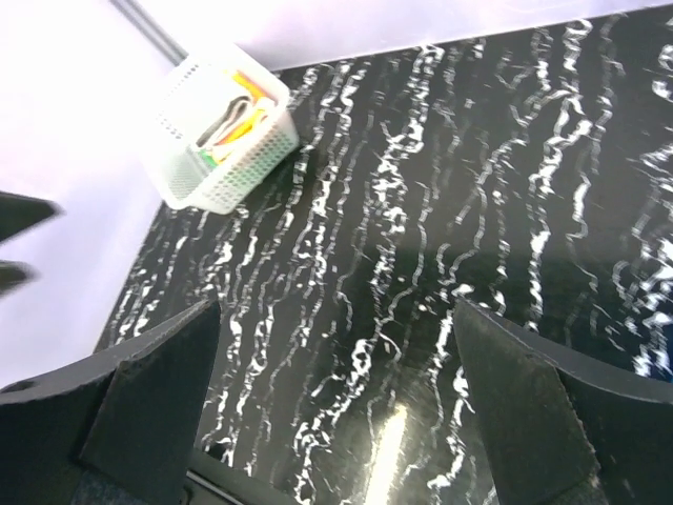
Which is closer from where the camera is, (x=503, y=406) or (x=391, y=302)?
(x=503, y=406)

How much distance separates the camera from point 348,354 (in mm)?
526

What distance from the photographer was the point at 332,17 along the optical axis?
27.31 inches

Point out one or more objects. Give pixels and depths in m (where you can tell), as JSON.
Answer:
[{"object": "pale towel", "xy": [228, 125], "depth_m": 0.647}, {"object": "white mesh basket", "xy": [216, 182]}, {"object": "orange-yellow towel", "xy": [255, 92]}]

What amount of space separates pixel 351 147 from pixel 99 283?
569mm

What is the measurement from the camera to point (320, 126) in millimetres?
720

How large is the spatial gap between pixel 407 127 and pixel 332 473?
48.8cm

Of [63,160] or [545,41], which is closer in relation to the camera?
[545,41]

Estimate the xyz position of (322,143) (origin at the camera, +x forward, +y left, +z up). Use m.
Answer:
(0.701, 0.031, 0.193)

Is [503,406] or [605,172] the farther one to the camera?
[605,172]

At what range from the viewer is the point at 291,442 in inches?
20.17

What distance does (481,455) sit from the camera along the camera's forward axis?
0.414 meters

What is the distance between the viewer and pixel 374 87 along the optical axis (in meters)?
0.698

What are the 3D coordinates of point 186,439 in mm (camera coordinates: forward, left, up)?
(118, 45, -53)

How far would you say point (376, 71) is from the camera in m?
0.712

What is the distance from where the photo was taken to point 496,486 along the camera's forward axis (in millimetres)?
113

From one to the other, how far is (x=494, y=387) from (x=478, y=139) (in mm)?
515

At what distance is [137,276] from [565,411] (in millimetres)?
834
